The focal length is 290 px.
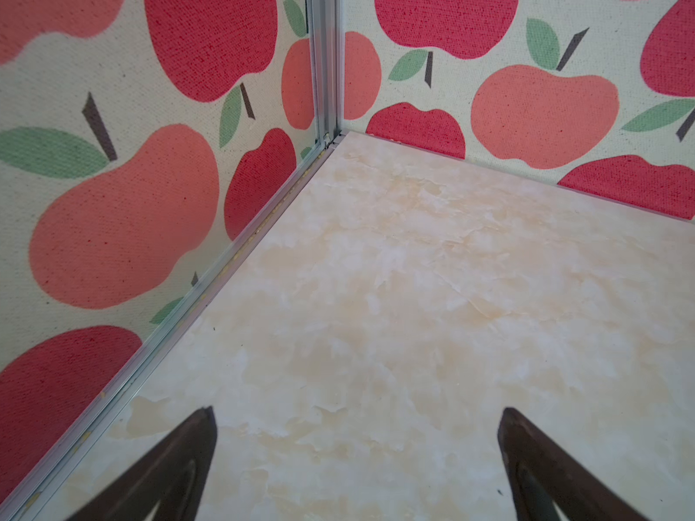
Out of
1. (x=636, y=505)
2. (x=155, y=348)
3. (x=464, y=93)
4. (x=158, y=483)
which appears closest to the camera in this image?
(x=158, y=483)

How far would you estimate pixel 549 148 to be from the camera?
0.44 meters

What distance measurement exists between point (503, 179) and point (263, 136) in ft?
1.19

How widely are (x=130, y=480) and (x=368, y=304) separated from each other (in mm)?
253

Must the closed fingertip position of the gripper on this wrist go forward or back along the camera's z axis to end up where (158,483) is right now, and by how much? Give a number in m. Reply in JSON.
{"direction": "back", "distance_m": 0.024}

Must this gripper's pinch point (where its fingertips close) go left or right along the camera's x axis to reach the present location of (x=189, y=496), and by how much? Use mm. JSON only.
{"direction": "left", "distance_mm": 46}

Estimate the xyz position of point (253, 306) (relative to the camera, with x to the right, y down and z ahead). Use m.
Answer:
(-0.096, 0.044, 0.307)

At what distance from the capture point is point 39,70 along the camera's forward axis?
18.4 cm

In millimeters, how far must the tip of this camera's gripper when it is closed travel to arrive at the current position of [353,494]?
164

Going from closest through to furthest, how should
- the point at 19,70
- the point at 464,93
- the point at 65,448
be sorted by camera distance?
the point at 19,70 < the point at 65,448 < the point at 464,93

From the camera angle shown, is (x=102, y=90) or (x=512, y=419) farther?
(x=102, y=90)

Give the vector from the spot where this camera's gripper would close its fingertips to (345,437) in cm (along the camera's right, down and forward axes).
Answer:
(-0.3, 8.4, 14.3)

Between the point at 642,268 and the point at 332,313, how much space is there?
1.243 ft

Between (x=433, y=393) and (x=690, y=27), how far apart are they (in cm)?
47.0

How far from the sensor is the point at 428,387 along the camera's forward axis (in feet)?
0.85

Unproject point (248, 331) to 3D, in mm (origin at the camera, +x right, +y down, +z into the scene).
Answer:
(-97, 64, 290)

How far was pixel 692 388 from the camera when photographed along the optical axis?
0.26m

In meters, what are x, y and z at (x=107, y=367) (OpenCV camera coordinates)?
(-0.231, 0.096, 0.290)

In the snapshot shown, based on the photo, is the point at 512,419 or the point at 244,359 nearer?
the point at 512,419

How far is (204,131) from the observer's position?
0.31m

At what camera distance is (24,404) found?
0.24 m

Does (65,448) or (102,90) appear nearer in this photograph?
(102,90)

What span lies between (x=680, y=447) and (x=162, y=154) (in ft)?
1.66

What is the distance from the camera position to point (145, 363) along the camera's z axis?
0.994 ft

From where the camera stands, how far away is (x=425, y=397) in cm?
25.6

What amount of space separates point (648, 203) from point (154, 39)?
65.6 centimetres

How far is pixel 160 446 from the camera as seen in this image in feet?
0.25
